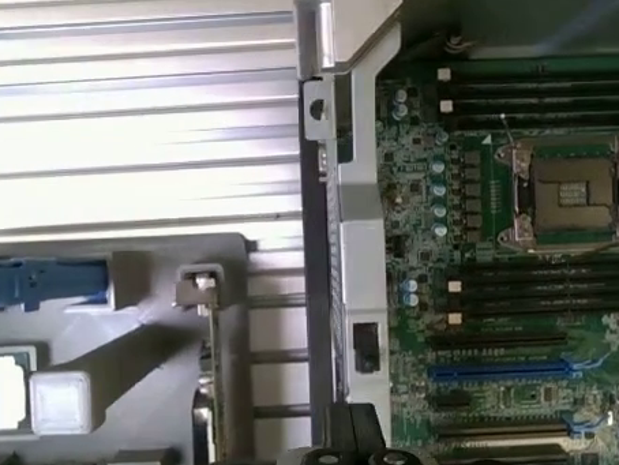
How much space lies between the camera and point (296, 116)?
380mm

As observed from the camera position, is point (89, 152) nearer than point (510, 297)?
No

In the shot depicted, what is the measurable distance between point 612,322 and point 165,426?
314 millimetres

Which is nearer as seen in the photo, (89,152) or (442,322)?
(442,322)

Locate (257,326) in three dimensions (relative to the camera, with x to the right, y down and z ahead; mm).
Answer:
(-37, 67, 377)

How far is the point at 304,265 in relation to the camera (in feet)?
1.207

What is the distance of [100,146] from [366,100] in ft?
0.760

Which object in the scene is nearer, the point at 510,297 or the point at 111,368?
the point at 111,368

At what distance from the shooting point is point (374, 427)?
0.131m

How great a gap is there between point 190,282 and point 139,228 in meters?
0.080

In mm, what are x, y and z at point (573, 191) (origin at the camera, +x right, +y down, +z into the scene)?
(175, -27, 357)

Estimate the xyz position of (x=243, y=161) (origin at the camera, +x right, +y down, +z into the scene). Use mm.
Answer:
(-46, -50, 380)

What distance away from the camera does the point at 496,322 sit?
35.6 centimetres

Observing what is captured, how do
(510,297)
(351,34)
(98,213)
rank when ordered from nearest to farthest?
1. (351,34)
2. (510,297)
3. (98,213)

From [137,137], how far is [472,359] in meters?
0.277

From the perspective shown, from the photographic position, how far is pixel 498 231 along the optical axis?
357 millimetres

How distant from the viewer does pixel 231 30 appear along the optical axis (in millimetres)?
380

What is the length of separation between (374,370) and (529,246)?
197mm

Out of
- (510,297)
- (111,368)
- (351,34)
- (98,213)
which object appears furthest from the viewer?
(98,213)

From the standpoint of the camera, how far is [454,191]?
35.7 centimetres

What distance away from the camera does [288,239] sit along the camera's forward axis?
1.242 ft

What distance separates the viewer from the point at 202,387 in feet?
1.006

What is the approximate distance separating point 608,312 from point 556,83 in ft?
0.513
